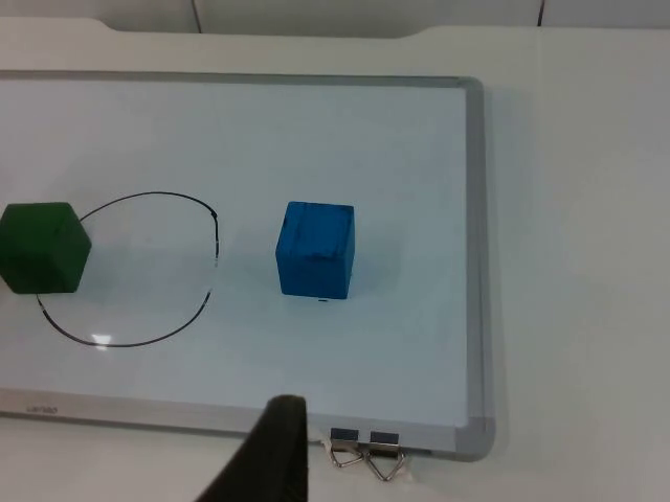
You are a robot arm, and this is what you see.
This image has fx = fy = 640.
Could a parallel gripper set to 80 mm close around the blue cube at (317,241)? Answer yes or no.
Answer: yes
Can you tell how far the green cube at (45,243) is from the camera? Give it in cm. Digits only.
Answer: 44.8
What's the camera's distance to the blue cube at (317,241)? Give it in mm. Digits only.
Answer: 434
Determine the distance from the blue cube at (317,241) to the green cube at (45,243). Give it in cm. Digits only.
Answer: 19.0
